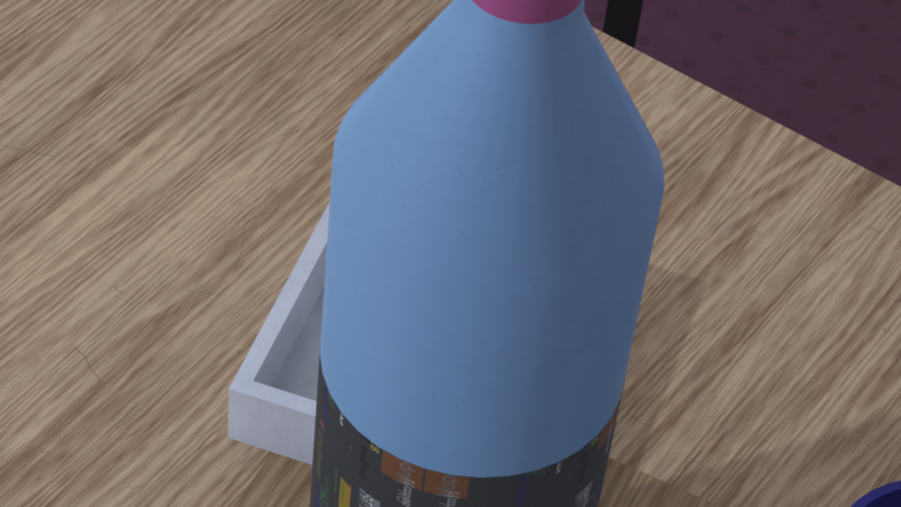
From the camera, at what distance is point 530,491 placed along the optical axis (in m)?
0.668

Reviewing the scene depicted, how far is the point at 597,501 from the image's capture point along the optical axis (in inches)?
28.10

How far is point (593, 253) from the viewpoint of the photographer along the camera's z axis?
60.6 centimetres

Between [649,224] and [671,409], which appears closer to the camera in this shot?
[649,224]

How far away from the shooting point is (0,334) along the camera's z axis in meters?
0.882

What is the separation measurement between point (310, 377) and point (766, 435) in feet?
0.554

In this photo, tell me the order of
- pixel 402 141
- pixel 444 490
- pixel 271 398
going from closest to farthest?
pixel 402 141, pixel 444 490, pixel 271 398

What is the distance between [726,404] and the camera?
2.912 ft

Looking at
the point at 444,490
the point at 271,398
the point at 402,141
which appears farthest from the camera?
the point at 271,398

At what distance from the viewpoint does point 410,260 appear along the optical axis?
23.81 inches

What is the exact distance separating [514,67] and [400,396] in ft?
0.348

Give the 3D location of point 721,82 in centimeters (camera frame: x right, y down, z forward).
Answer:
(23.9, -15.1, 211.7)

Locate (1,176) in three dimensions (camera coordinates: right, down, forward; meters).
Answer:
(-0.176, -0.030, 0.937)

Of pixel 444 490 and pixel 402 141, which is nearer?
pixel 402 141

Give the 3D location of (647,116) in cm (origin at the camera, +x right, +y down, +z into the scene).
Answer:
(8.1, -5.7, 99.1)

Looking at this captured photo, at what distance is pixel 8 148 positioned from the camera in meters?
0.948

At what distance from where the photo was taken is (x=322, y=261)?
35.09 inches

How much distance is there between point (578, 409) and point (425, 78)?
0.110m

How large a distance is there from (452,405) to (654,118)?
376 mm

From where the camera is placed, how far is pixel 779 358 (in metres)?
0.906

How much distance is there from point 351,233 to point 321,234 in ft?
0.897

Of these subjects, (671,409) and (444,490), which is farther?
(671,409)

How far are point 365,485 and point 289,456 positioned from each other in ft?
0.583
